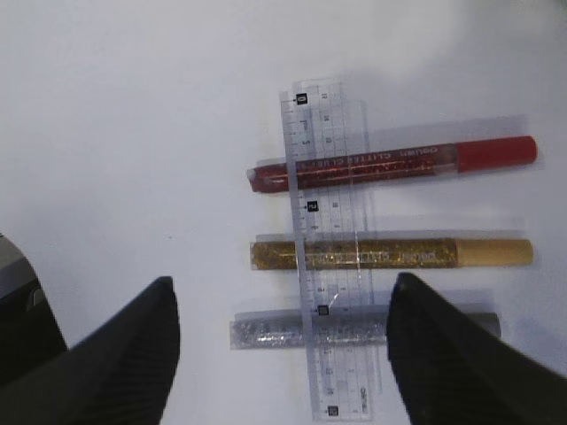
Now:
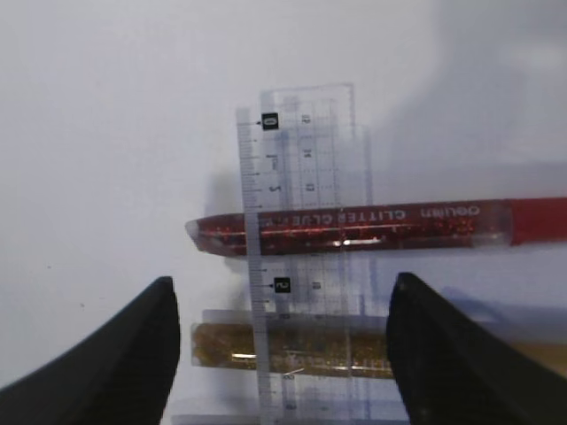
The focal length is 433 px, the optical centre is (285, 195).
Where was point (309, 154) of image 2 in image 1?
[327, 118]
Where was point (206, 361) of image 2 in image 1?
[262, 266]
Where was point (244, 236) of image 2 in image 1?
[286, 177]
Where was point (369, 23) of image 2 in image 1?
[363, 34]
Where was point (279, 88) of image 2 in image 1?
[305, 78]
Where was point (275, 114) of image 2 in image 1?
[305, 94]
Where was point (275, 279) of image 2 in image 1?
[308, 202]
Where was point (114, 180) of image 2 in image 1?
[193, 146]
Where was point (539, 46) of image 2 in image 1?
[470, 44]
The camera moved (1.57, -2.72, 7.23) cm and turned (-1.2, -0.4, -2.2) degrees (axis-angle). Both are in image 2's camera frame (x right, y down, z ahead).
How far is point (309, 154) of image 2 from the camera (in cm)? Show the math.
Match in image 1: (327, 118)
Lens distortion: small
Without the rotation = (327, 118) rotated by (1.2, 0.4, 2.2) degrees = (333, 110)
Parallax in y = 110 - 154 = -44 px
Pixels from centre = 110 - 195 = -85 px
Depth = (focal length · move down - pixels from centre · move ahead) / parallax = (433 · (-2.72) - (-85) · 7.23) / (-44) = (-1177.76 - (-614.55)) / (-44) = -563.21 / (-44) = 12.8 cm
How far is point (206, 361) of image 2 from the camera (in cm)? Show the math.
Match in image 1: (262, 266)
Lens distortion: small
Without the rotation = (262, 266) rotated by (1.2, 0.4, 2.2) degrees = (263, 256)
Parallax in y = 256 - 361 = -105 px
Pixels from centre = 256 - 195 = 61 px
Depth = (focal length · move down - pixels from centre · move ahead) / parallax = (433 · (-2.72) - 61 · 7.23) / (-105) = (-1177.76 - 441.03) / (-105) = -1618.79 / (-105) = 15.4 cm
